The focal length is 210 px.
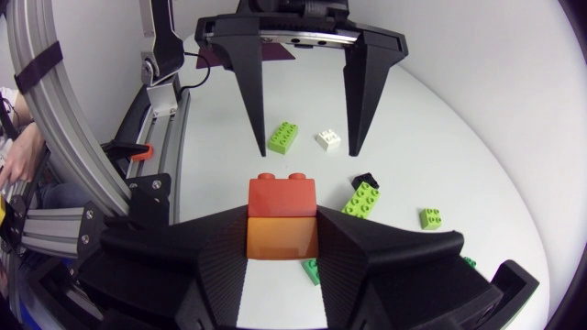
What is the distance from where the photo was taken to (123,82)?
4.821 feet

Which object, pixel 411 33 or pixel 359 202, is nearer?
pixel 359 202

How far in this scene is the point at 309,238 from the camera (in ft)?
0.297

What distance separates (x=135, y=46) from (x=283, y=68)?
6.960ft

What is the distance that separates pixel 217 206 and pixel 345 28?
0.265 m

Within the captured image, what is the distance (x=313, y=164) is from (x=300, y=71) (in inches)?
15.39

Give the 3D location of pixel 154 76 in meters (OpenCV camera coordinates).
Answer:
(-0.247, -0.146, 0.317)

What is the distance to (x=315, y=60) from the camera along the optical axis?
70.8cm

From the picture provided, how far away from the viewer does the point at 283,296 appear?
0.203m

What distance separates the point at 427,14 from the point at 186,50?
1.051 meters

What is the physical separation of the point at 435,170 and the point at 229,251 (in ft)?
1.486

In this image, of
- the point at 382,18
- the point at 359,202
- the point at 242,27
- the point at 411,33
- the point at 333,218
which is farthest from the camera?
the point at 382,18

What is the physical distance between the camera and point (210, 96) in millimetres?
480

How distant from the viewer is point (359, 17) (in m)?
1.004

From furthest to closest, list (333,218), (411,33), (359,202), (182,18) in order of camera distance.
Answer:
1. (182,18)
2. (411,33)
3. (359,202)
4. (333,218)

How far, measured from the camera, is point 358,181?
0.310 metres

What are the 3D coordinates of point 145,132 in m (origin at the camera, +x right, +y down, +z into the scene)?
(-0.257, -0.040, 0.319)

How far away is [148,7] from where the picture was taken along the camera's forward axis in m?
0.234

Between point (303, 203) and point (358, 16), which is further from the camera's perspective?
point (358, 16)

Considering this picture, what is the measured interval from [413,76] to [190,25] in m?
2.610

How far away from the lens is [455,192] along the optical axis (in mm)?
322

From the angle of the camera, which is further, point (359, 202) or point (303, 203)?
point (359, 202)

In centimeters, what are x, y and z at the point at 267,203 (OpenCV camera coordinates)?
(-0.9, 2.3, 9.6)
